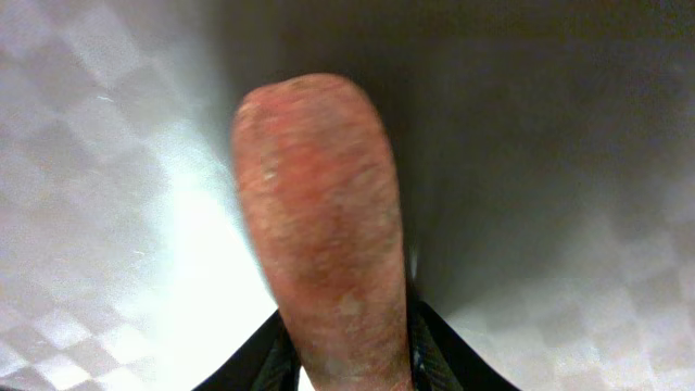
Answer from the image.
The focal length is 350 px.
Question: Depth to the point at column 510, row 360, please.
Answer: 102 millimeters

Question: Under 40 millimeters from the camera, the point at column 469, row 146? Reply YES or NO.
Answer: NO

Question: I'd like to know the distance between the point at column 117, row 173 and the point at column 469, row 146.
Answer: 79 millimeters

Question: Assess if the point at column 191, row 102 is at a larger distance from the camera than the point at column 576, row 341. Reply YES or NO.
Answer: NO

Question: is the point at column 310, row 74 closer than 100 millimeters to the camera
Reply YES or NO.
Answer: YES

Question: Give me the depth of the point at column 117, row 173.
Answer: 80 millimeters

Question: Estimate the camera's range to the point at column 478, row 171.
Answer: 79 millimeters

